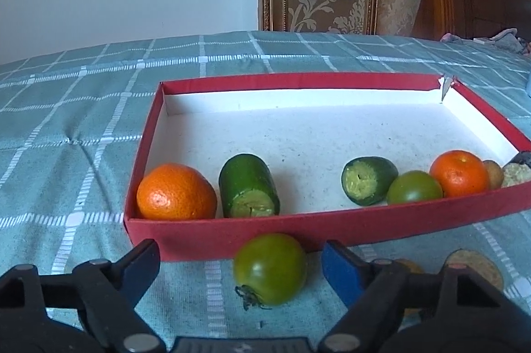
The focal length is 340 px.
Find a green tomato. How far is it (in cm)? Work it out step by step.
Pixel: (270, 268)
Edge pixels: (233, 275), (307, 265)
Span in the image = sqrt((307 - 233)**2 + (275 - 265)**2) = 75 px
Physical span ~ 3.4 cm
Depth = focal length * physical span / span in the image = 340 * 3.4 / 75 = 15.4 cm
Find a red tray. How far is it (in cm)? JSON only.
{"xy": [345, 227], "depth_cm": 17.1}
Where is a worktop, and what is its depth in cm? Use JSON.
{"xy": [0, 156], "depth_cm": 26.9}
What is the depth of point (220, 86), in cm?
31.7
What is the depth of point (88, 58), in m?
0.529
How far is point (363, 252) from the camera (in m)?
0.181
